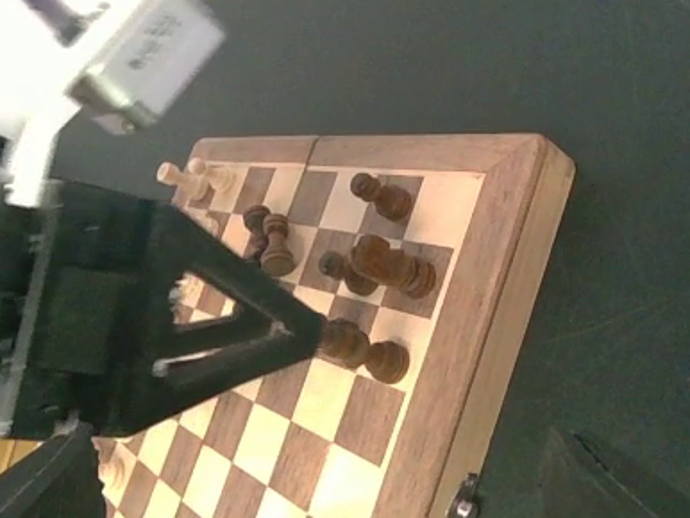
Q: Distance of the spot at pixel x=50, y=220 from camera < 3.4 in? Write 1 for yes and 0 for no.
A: 0
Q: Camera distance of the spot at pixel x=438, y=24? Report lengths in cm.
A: 38.3 cm or so.
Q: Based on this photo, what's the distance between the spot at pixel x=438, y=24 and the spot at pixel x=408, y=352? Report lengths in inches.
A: About 7.7 in apart.
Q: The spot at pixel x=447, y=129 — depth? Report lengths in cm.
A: I'd say 34.9 cm.
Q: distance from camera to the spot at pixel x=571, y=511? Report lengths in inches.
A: It's 3.5 in away.
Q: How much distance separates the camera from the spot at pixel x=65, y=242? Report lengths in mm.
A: About 168 mm.
